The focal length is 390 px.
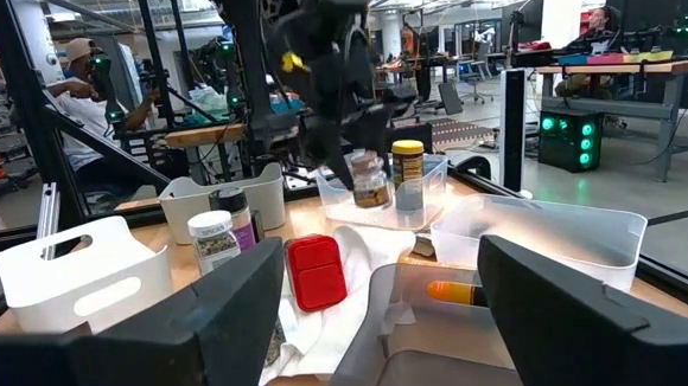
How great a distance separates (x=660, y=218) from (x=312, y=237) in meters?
2.96

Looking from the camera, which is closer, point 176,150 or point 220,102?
point 176,150

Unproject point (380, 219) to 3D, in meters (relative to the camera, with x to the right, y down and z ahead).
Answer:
(0.058, 0.042, 0.616)

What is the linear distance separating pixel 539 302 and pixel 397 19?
5268 mm

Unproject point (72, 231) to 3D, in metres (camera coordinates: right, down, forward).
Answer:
(-0.363, 0.051, 0.511)

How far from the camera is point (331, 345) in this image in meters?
0.32

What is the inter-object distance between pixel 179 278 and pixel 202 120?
195.3cm

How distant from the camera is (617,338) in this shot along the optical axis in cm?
5.9

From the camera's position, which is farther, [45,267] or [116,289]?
[45,267]

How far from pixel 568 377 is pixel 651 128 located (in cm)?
504.1

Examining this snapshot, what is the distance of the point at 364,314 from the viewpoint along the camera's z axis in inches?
12.97

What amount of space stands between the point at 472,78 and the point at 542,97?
1.36 m

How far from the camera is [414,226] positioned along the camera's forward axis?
1.950 ft

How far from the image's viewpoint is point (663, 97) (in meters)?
3.12

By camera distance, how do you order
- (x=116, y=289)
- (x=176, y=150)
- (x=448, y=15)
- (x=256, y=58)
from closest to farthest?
1. (x=116, y=289)
2. (x=256, y=58)
3. (x=176, y=150)
4. (x=448, y=15)

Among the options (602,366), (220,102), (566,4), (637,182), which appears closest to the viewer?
(602,366)

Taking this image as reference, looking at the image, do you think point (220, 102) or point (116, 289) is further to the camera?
point (220, 102)

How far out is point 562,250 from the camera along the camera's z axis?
44.8cm

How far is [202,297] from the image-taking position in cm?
6.9

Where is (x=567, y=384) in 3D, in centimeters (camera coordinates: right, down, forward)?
(4.1, 3.5, 7.1)

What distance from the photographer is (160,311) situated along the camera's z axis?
64 millimetres

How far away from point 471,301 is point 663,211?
118.76 inches

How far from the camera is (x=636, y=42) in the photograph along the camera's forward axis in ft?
11.09
